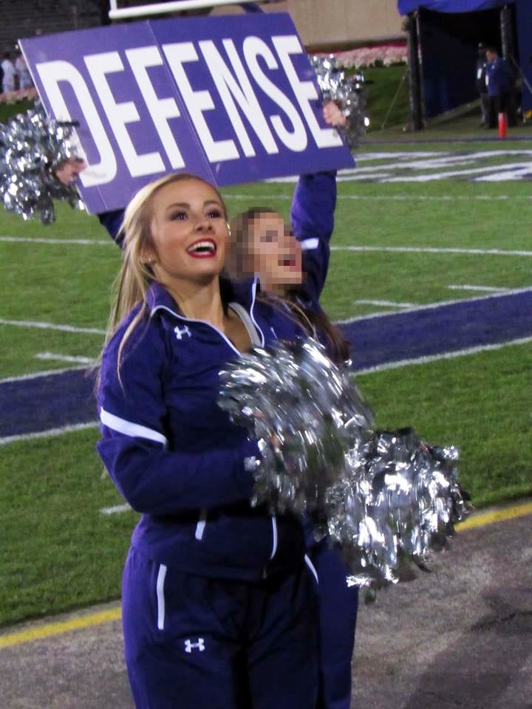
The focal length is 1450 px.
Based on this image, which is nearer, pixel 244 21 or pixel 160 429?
pixel 160 429

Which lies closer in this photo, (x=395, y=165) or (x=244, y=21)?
(x=244, y=21)

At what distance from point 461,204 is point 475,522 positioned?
11166 mm

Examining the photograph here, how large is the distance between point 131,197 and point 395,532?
0.96 m

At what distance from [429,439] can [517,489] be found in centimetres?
99

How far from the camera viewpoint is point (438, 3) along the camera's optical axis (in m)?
26.6

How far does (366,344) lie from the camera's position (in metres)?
9.36

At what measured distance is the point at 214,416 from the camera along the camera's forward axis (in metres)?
2.57

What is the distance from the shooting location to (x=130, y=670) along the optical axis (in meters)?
2.69

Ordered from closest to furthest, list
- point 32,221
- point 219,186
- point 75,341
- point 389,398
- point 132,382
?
point 132,382 < point 219,186 < point 389,398 < point 75,341 < point 32,221

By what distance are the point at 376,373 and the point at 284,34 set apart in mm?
5046

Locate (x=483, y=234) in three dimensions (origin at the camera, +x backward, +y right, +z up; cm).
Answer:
(-1390, 209, 115)

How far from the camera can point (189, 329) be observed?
2.59 m

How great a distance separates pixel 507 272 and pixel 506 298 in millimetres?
1123

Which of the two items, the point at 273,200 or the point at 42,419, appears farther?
the point at 273,200

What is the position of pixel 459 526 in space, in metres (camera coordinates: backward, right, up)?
(-5.38, 0.72, -0.64)

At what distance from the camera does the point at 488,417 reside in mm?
7227

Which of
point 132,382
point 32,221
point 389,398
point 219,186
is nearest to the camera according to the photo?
point 132,382

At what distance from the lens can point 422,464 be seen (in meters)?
2.61

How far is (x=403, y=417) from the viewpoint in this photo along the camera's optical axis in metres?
7.32

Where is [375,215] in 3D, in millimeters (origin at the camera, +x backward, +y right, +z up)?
(-16281, 1236, 1568)

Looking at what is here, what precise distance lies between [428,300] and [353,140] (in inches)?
290

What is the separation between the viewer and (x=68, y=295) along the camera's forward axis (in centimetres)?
1217
